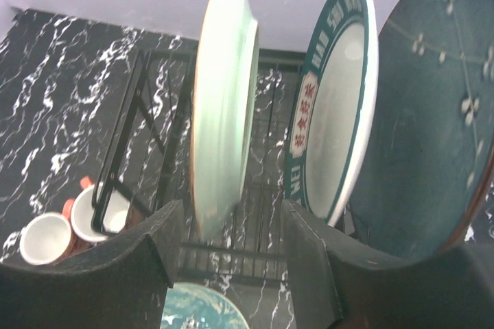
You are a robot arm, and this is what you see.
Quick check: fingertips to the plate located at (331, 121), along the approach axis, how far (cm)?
10.8 cm more.

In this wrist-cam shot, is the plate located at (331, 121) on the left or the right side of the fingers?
Confirmed: right.

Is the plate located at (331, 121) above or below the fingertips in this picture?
The plate located at (331, 121) appears above the fingertips in the picture.

